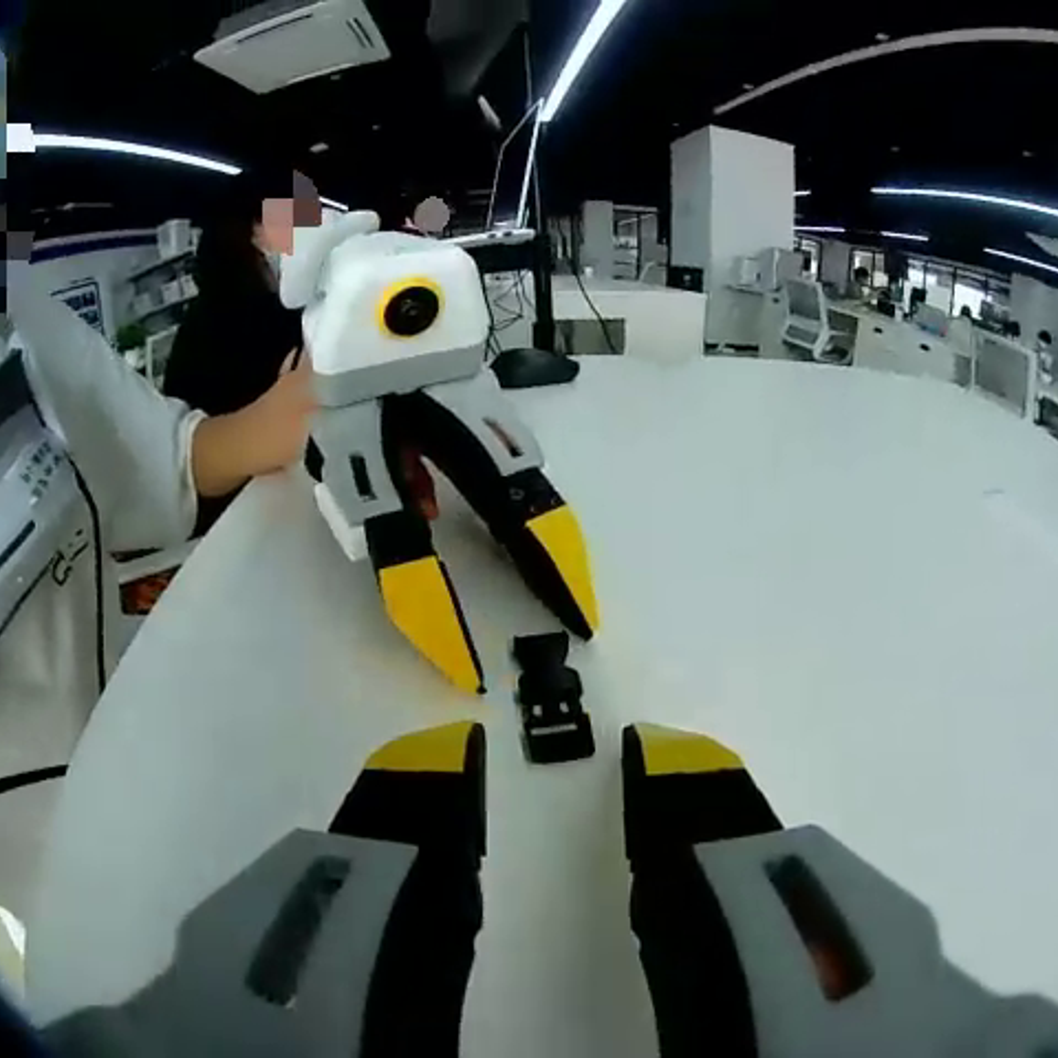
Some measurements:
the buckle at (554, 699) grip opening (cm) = 2.1
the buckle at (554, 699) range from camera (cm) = 13.4
